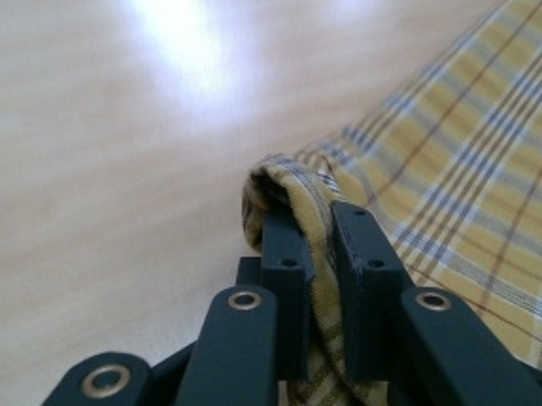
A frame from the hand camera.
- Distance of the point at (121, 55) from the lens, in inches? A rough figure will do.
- That's 9 in.
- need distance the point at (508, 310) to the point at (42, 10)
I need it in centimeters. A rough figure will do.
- Looks like 30 cm.
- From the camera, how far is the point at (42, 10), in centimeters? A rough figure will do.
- 26 cm from the camera.
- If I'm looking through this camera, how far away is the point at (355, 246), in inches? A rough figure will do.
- The camera is 3 in from the point at (355, 246).
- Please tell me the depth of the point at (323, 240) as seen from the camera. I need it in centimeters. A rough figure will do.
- 10 cm from the camera.
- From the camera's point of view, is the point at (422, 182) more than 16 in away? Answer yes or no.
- No
